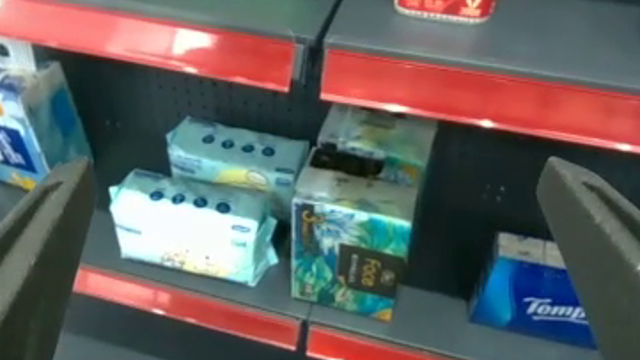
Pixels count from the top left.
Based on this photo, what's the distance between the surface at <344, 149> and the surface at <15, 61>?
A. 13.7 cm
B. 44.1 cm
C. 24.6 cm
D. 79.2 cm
B
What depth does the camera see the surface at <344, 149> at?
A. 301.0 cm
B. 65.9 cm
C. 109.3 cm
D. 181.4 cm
B
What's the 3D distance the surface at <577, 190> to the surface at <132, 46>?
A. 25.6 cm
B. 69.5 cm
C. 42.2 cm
C
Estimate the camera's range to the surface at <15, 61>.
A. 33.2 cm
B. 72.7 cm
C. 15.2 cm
B
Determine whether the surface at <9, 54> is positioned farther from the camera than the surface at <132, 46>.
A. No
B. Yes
B
